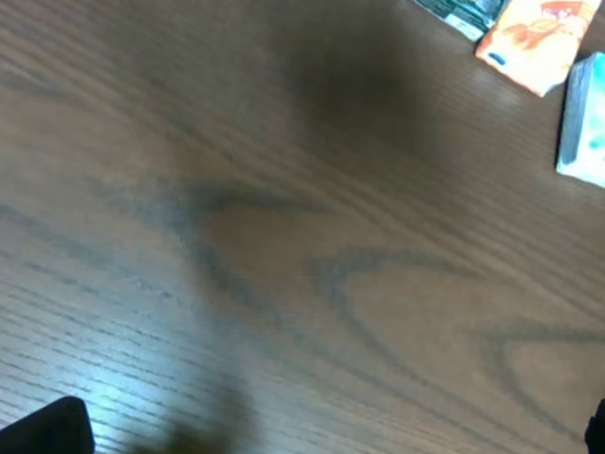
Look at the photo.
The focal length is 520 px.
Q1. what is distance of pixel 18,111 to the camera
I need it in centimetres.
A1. The camera is 26.3 centimetres from pixel 18,111.

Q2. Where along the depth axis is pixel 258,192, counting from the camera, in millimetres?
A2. Approximately 282 millimetres.

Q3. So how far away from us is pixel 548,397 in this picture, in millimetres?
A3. About 304 millimetres from the camera.

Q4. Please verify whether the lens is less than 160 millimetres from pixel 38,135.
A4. No.

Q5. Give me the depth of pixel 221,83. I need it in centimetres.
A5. I'd estimate 28.4 centimetres.

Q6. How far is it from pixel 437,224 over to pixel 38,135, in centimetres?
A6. Just about 21.7 centimetres.

